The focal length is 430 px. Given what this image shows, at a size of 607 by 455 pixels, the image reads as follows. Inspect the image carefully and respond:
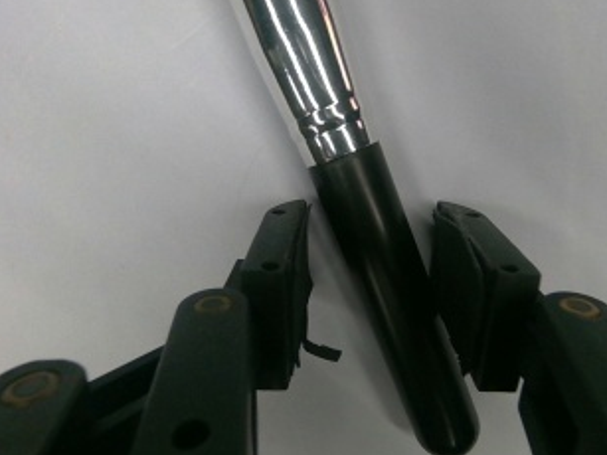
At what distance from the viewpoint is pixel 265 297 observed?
0.228ft

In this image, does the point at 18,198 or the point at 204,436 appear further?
the point at 18,198

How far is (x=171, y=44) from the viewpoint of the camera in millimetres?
101

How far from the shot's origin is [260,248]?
7.6 cm

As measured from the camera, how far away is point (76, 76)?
4.11 inches

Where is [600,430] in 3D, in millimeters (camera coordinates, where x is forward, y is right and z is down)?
(45, 33, 23)

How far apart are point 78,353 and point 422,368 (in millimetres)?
90

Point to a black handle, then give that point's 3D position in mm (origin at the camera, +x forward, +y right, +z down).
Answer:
(382, 277), at (81, 15, 10)

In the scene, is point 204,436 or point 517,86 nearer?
point 204,436

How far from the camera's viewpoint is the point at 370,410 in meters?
0.12

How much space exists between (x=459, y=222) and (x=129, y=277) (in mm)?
82

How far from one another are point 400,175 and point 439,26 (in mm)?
35

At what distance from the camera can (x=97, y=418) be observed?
61mm

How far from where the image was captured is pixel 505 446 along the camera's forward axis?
4.52 inches

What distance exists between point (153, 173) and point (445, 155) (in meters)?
0.07

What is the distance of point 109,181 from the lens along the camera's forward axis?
0.11 metres

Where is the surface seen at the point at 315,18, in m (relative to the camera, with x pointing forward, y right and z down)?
(0.079, 0.002, -0.039)

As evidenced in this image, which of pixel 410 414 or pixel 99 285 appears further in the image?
pixel 99 285
